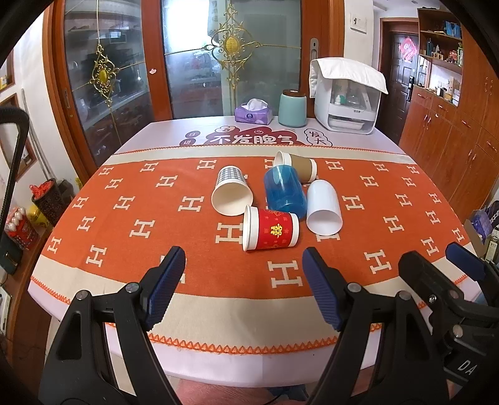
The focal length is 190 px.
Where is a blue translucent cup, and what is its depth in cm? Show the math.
Location: (284, 190)
Edges: (266, 196), (303, 190)
Apparent size = √((303 − 266)² + (196 − 190)²) = 37 px
Actual size ≈ 6.8 cm
Distance from the camera = focal length × actual size ÷ apparent size = 190 × 6.8 ÷ 37 = 34.9 cm
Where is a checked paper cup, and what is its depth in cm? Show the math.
Location: (232, 192)
Edges: (211, 201), (246, 183)
Apparent size = √((246 − 211)² + (201 − 183)²) = 39 px
Actual size ≈ 7.1 cm
Distance from the camera = focal length × actual size ÷ apparent size = 190 × 7.1 ÷ 39 = 34.6 cm
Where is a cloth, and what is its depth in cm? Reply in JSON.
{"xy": [351, 71], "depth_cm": 51.2}
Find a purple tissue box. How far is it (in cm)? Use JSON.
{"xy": [252, 114], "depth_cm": 70.2}
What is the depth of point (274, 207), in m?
0.320
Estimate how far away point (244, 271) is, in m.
0.277
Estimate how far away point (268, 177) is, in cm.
37.6
